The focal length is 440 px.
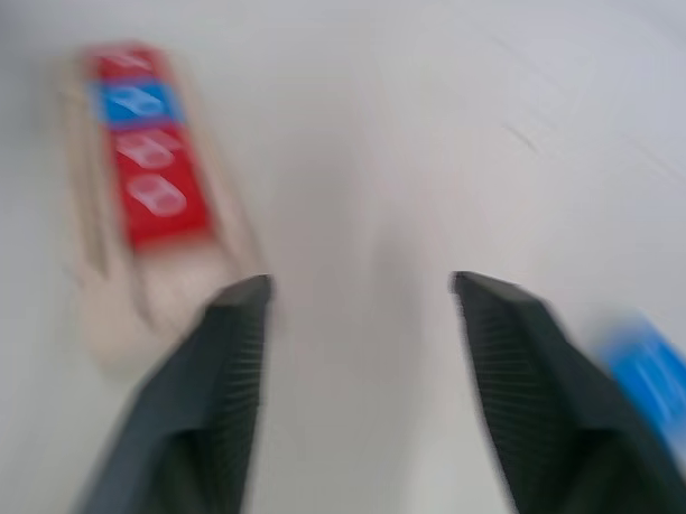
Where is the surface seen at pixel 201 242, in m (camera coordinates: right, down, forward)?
(-0.046, -0.005, 0.143)

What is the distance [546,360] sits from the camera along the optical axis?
0.07 meters

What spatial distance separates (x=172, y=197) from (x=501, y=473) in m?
0.12

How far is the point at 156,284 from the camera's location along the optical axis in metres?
0.13

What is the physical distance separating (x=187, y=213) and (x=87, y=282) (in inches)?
1.43

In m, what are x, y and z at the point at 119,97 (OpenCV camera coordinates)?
(-0.087, -0.062, 0.170)

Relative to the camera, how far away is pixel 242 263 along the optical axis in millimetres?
146

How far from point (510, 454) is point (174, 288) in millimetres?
102

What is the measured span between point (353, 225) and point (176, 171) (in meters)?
0.07

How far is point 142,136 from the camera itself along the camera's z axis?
0.520 feet

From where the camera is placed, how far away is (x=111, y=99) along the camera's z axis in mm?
169

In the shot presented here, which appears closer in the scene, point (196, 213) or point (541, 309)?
point (541, 309)

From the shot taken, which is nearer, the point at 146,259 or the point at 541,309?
the point at 541,309

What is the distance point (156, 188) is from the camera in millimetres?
146

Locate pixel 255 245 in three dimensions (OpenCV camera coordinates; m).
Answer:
(-0.031, -0.004, 0.155)

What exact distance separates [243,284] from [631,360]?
12.6 cm

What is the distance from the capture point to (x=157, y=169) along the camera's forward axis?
0.492ft

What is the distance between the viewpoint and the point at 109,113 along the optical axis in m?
0.16

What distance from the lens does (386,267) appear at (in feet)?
0.53
